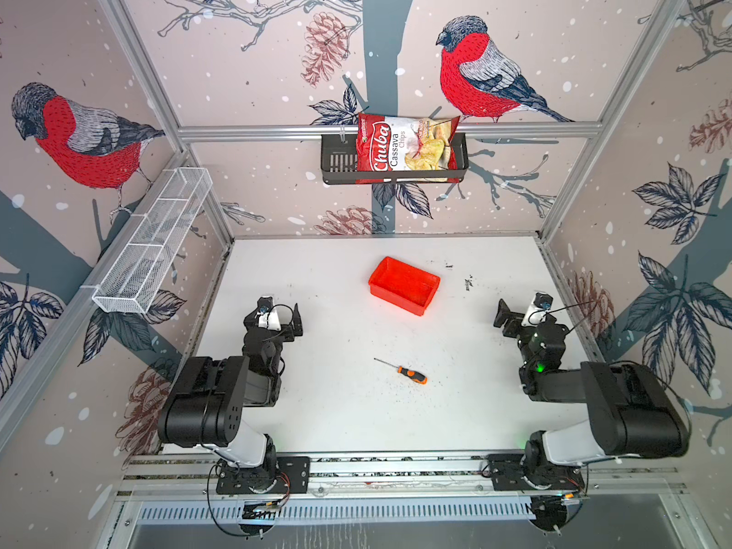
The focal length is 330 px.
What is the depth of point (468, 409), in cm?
84.3
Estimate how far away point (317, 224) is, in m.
1.241
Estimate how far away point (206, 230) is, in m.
1.142
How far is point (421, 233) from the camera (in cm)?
126.9
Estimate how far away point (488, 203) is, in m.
1.186
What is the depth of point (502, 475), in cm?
74.1
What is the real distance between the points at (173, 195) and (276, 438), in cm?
68.8
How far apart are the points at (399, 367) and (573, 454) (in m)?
0.426
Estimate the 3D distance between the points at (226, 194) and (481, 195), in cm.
87.5
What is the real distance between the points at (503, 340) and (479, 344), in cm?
7.1
